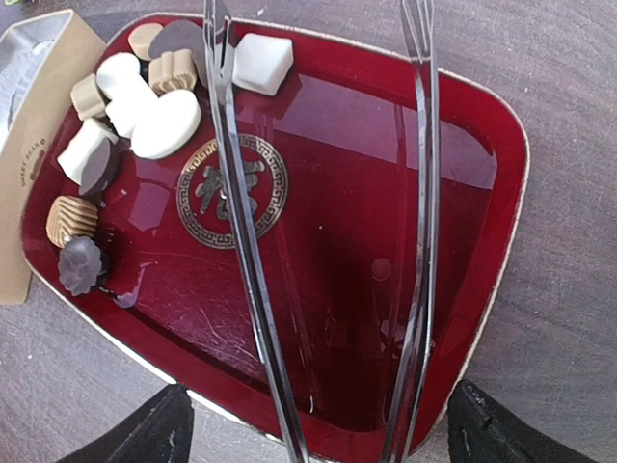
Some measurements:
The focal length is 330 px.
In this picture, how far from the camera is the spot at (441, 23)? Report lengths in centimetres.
15 cm
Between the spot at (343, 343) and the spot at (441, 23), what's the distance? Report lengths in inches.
7 in
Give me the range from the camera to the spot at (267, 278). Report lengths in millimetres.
137 mm
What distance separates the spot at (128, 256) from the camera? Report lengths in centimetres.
15 cm
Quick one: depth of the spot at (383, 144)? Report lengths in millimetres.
141 mm
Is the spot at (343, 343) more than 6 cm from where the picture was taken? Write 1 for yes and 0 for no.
1
